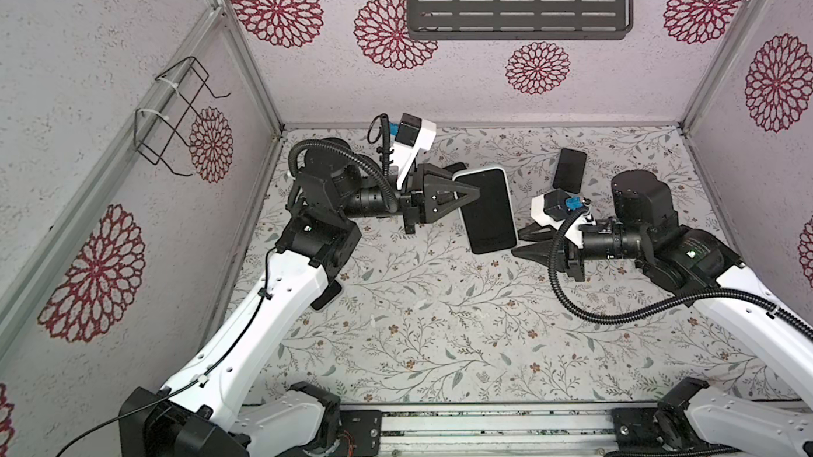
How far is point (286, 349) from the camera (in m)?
0.849
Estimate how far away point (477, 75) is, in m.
1.159
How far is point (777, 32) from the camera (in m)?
0.936
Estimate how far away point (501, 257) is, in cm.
98.2
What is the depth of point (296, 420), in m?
0.594
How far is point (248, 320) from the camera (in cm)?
45.3
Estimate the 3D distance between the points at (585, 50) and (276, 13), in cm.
75.2
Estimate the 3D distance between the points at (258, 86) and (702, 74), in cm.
117.1
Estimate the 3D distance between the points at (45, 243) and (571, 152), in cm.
104.9
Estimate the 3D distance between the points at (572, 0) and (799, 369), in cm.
78.2
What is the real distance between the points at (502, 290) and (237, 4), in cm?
87.0
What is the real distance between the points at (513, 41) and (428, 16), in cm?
22.0
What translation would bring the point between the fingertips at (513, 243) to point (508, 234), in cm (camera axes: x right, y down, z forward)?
-1.0, -1.7, -2.3
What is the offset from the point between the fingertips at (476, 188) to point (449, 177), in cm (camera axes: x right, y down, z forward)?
-3.7, -1.5, -0.6
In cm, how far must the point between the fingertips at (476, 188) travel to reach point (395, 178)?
11.4
